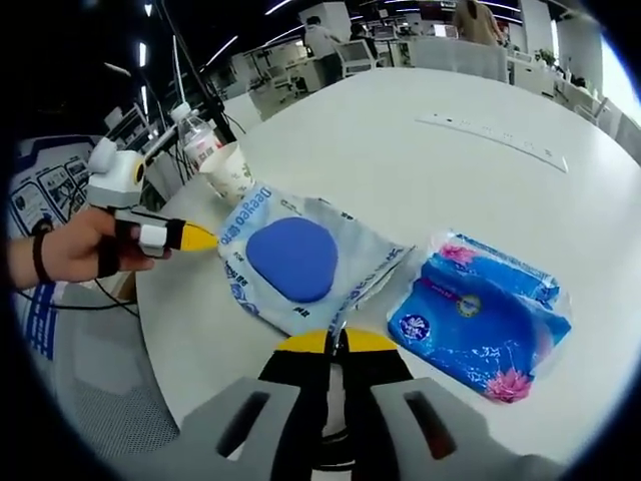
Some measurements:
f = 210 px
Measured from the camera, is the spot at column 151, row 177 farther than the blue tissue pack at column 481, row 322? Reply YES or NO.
YES
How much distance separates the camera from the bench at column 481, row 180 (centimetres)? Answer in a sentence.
From the viewpoint of this photo, the bench at column 481, row 180 is 20.0 centimetres away.
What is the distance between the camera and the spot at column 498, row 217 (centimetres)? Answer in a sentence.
In this image, the depth of the spot at column 498, row 217 is roughly 16.5 centimetres.
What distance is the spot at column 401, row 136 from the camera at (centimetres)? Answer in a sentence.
The camera depth at the spot at column 401, row 136 is 29.7 centimetres.
